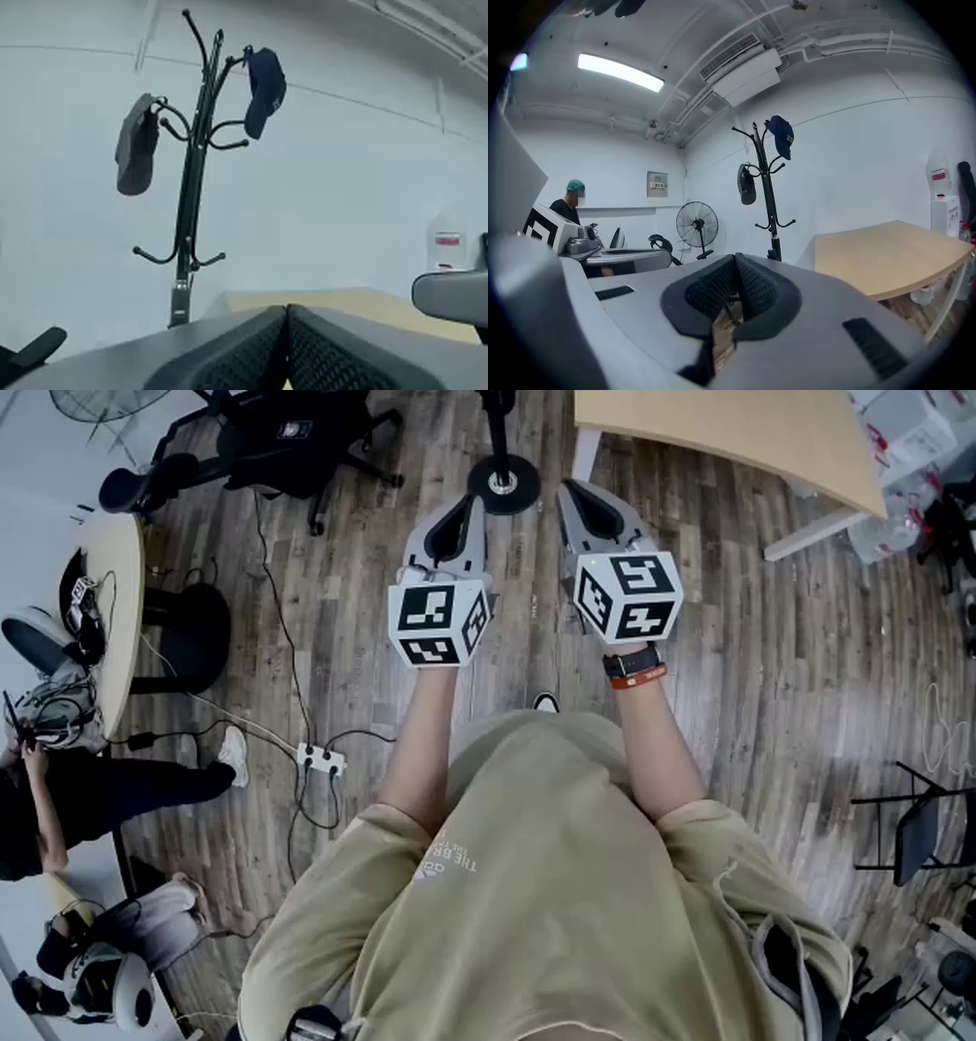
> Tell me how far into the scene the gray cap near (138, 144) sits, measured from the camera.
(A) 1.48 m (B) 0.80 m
(B) 0.80 m
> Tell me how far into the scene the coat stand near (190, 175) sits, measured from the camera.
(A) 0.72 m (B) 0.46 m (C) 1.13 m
(A) 0.72 m
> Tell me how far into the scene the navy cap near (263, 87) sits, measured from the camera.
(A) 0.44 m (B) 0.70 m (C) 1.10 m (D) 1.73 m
(B) 0.70 m
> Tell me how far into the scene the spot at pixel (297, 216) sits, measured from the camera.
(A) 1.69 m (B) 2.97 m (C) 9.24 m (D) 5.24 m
(A) 1.69 m
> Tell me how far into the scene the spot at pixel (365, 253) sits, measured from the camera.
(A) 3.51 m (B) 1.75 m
(B) 1.75 m
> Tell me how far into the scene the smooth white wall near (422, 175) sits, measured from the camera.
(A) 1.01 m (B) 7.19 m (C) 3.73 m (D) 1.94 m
(D) 1.94 m
